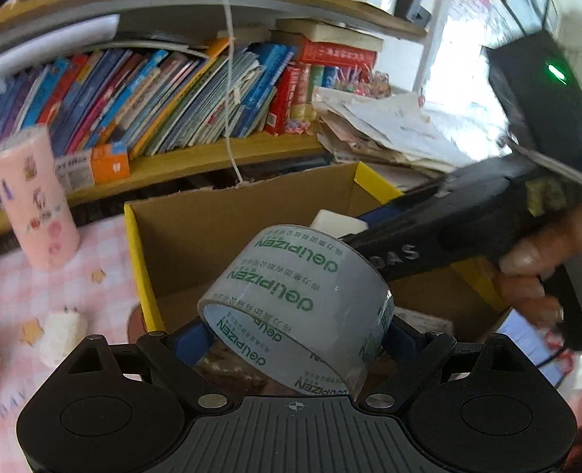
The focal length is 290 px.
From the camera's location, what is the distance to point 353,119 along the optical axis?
0.41 meters

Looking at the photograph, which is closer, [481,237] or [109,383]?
[109,383]

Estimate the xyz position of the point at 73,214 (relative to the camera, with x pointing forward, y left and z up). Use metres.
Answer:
(0.351, 0.338, 0.039)

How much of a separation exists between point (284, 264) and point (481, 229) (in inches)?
2.92

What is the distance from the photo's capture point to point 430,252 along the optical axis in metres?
0.10

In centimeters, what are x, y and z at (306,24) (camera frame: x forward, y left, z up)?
(43.9, -2.7, 40.8)

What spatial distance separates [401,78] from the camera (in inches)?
22.59

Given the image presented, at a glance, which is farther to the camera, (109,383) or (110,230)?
(110,230)

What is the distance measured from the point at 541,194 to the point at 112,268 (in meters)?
0.38

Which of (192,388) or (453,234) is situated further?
(453,234)

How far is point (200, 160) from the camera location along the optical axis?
433 millimetres

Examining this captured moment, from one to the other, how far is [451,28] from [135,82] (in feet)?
4.09

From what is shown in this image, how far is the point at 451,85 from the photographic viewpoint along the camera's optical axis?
3.577 ft

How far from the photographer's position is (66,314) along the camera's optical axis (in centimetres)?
20.7

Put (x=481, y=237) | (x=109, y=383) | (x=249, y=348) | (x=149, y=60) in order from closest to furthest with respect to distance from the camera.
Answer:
1. (x=109, y=383)
2. (x=481, y=237)
3. (x=249, y=348)
4. (x=149, y=60)

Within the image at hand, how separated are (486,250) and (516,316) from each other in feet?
1.11

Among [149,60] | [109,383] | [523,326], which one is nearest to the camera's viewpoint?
[109,383]

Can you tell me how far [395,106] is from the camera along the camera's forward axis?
1.833 feet

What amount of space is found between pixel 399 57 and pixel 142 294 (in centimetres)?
70.6

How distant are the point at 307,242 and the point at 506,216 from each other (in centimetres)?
7.8

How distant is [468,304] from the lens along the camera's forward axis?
214mm

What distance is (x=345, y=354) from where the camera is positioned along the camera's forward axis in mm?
92

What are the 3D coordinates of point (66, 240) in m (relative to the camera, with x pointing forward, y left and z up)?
(0.276, 0.280, -0.001)
